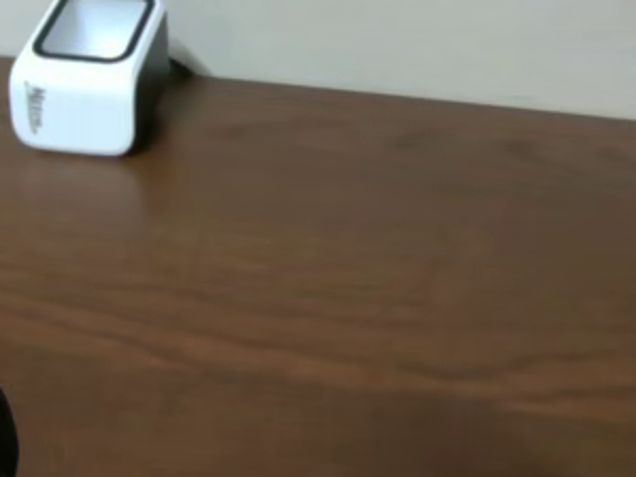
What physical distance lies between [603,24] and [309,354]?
374 millimetres

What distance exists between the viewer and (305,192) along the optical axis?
1.503 ft

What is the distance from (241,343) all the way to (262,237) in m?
0.089

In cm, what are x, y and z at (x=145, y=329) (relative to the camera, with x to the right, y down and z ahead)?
(-8.4, 4.4, 34.9)

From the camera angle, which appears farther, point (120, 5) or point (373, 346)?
point (120, 5)

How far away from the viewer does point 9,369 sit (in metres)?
0.324

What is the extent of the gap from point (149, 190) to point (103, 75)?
82mm

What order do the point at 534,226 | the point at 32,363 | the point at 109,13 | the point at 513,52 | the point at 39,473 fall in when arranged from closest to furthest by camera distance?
the point at 39,473 → the point at 32,363 → the point at 534,226 → the point at 109,13 → the point at 513,52

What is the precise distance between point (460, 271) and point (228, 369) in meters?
0.146

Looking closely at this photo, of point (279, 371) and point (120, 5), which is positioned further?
point (120, 5)

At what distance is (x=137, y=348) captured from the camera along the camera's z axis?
0.338 meters

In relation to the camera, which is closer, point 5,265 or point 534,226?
point 5,265

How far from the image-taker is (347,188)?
1.528 feet

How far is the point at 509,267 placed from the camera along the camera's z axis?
0.402 metres

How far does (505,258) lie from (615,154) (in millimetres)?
185

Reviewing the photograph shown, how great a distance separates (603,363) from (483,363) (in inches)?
2.39

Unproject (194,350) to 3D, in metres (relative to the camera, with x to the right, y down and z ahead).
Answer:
(-0.058, 0.053, 0.338)

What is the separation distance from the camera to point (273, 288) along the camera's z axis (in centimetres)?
37.9

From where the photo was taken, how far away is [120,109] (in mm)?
455

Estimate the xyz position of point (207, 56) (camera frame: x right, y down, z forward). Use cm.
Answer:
(-9.5, -15.7, 59.1)

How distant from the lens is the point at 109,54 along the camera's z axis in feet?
1.535

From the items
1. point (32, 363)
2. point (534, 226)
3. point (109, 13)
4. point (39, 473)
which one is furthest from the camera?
point (109, 13)

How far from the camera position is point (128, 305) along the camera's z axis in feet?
1.192
